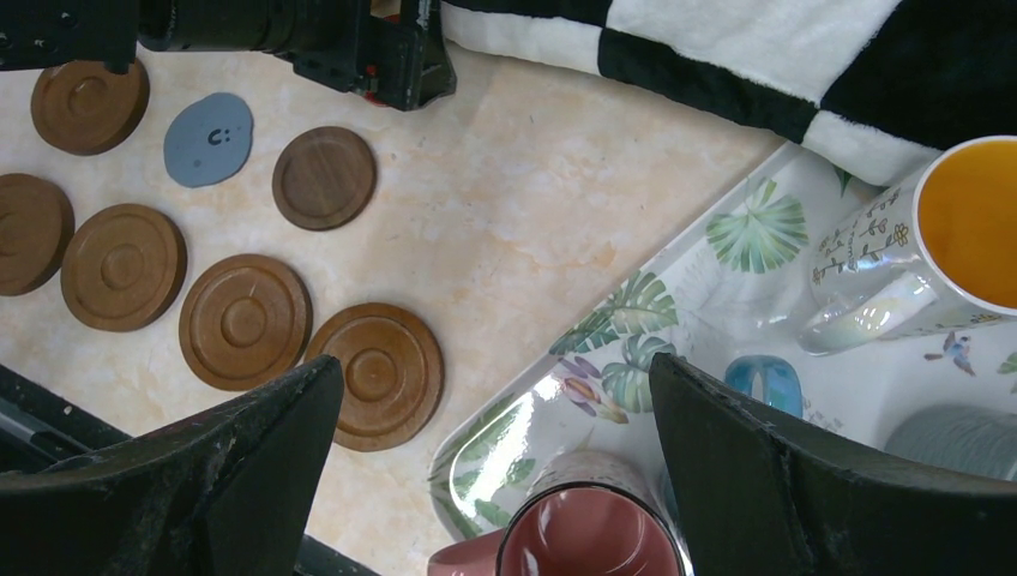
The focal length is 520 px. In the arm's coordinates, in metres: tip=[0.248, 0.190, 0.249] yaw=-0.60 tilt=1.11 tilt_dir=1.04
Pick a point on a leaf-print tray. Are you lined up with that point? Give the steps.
Leaf-print tray: at (715, 303)
Spot straight below the gripper: (543, 394)
Error right in the image ≈ 0.122 m
Error up in the image ≈ 0.062 m
Image right, in the arm's axes = (cos(yaw), sin(yaw)) = (cos(-0.60), sin(-0.60)) = (0.825, -0.565)
Image up, in the arm's axes = (-sin(yaw), cos(yaw)) = (0.565, 0.825)
Move = error right × image right + error up × image up = 0.122 × (0.825, -0.565) + 0.062 × (0.565, 0.825) = (0.136, -0.018) m
Goal = tip + move = (0.248, 0.190) + (0.136, -0.018) = (0.384, 0.172) m
Distance to move = √(0.136² + (-0.018)²) = 0.137 m
Lined up (within 0.02 m)? 0.137 ≥ 0.02, so no
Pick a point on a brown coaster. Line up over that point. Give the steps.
Brown coaster: at (383, 345)
Spot straight below the gripper: (543, 394)
Error right in the image ≈ -0.118 m
Error up in the image ≈ 0.037 m
Image right, in the arm's axes = (cos(yaw), sin(yaw)) = (cos(-0.60), sin(-0.60)) = (0.825, -0.565)
Image up, in the arm's axes = (-sin(yaw), cos(yaw)) = (0.565, 0.825)
Move = error right × image right + error up × image up = -0.118 × (0.825, -0.565) + 0.037 × (0.565, 0.825) = (-0.076, 0.097) m
Goal = tip + move = (0.248, 0.190) + (-0.076, 0.097) = (0.172, 0.287) m
Distance to move = √((-0.076)² + 0.097²) = 0.123 m
Lined up before the move (within 0.02 m)? 0.123 ≥ 0.02, so no
